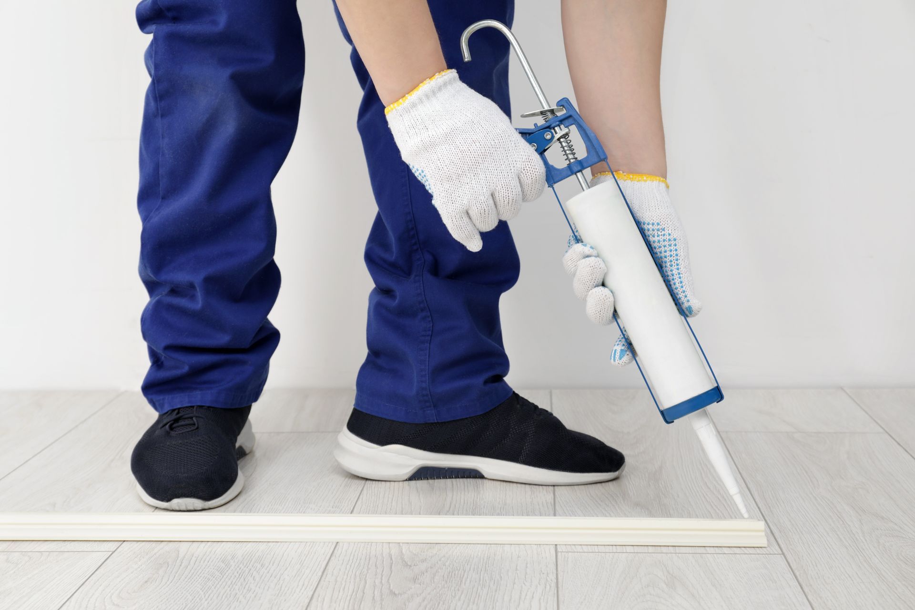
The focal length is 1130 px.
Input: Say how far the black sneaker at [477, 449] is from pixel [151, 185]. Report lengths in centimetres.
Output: Straight line: 41.7 cm.
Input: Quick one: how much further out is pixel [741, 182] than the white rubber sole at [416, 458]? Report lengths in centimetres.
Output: 27.3 cm more distance.
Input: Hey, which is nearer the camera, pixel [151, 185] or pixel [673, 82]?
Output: The nearer one is pixel [151, 185].
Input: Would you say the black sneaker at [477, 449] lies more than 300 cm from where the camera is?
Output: no
